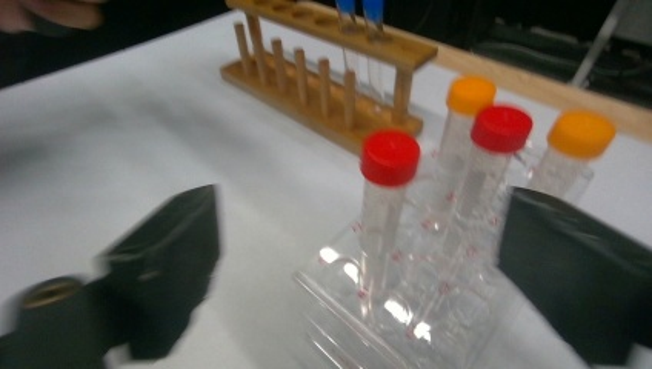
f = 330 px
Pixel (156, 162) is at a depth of 0.31 m.
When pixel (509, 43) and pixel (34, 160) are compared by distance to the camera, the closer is pixel (34, 160).
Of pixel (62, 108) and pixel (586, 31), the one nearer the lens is pixel (62, 108).
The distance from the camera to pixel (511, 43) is 1.74 m.
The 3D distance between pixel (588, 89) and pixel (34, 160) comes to 1.86 m.
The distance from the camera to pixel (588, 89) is 1.44 m.
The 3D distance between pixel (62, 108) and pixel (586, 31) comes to 2.21 m.
